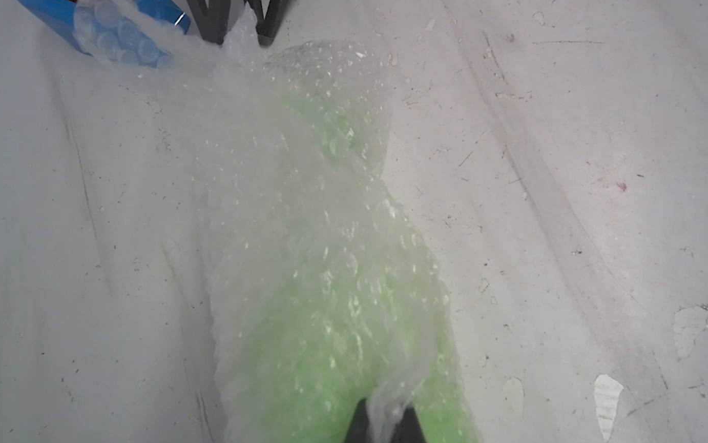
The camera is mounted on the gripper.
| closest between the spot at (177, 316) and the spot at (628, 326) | The spot at (628, 326). |
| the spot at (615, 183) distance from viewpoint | 18.9 cm. |
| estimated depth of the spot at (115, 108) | 31.0 cm. |
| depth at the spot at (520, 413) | 17.7 cm. |
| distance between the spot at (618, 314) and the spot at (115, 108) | 39.1 cm. |
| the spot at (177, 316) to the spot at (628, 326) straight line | 28.0 cm. |
